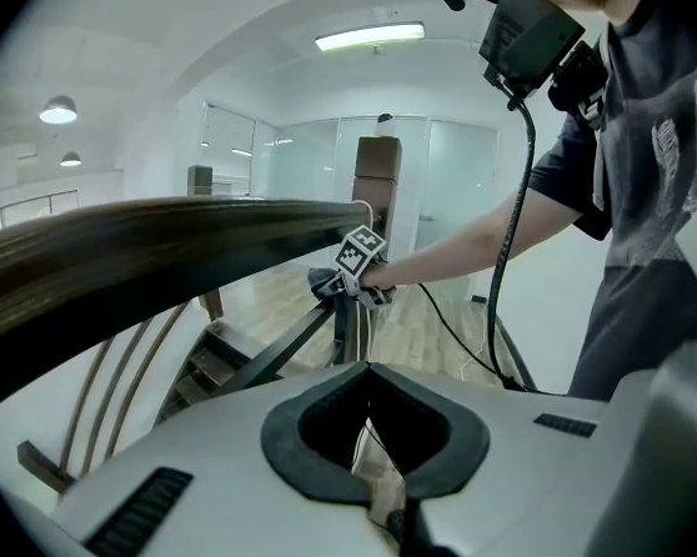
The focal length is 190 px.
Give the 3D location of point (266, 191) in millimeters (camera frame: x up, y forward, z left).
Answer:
(1444, 2899, 1395)

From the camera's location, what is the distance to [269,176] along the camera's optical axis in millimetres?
2837

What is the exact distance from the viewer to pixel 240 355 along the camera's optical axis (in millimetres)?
1235

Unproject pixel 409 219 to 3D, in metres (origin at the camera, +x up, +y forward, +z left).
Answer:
(0.763, 2.261, -0.768)

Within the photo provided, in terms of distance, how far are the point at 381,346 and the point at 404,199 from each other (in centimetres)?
178.8

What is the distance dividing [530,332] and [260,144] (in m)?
4.150

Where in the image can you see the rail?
(154,262)

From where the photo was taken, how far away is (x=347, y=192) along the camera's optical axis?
247.2 cm

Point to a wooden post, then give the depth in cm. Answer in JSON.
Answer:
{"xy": [376, 187], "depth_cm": 59.7}

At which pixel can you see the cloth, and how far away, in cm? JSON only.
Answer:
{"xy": [317, 275], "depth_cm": 46.2}

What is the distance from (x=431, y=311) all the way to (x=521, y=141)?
2388 mm

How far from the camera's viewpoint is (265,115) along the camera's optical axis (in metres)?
2.284

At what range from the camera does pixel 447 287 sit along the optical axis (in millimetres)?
2383

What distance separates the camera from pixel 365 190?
0.611 meters

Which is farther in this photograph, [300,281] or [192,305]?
[300,281]

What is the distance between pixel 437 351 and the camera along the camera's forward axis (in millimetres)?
1430

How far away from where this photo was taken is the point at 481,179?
177.3 cm

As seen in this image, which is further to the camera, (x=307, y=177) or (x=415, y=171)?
(x=307, y=177)

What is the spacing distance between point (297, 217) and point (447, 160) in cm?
246.7

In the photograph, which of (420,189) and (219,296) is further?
(420,189)
